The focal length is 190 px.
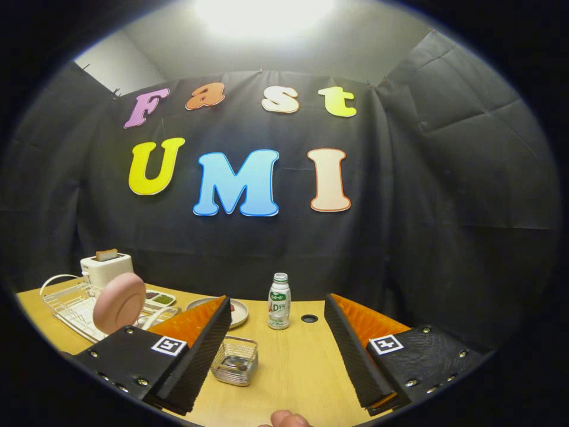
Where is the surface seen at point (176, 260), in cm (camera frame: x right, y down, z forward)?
(-43.5, 21.1, 67.4)

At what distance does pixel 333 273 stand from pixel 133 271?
0.797m

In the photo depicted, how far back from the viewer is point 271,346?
36.5cm

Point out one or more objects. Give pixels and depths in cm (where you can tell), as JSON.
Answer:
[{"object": "light wooden tabletop", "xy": [305, 367]}, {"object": "round pink plate", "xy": [119, 303]}, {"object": "white wire dish rack", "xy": [67, 303]}, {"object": "small wire mesh basket", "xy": [235, 360]}, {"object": "white toaster", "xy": [106, 267]}, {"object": "shallow grey dish", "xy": [238, 312], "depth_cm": 52.3}]

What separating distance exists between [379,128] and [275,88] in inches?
21.99

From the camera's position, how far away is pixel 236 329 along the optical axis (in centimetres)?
43.9

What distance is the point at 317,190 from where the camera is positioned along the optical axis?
729 mm

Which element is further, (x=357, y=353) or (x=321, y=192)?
(x=321, y=192)

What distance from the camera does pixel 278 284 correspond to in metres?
0.456

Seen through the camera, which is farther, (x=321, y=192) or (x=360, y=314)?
(x=321, y=192)

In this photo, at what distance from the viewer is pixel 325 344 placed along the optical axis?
369 mm

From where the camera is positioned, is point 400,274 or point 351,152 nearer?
point 400,274

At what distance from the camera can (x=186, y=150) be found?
28.10 inches

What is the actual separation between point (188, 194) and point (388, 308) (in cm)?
99.4

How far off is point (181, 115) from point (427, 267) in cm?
126.0

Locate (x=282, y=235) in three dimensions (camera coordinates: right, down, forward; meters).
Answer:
(-0.007, 0.094, 0.709)

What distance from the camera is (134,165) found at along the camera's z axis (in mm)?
683

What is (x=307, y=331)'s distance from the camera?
17.54 inches
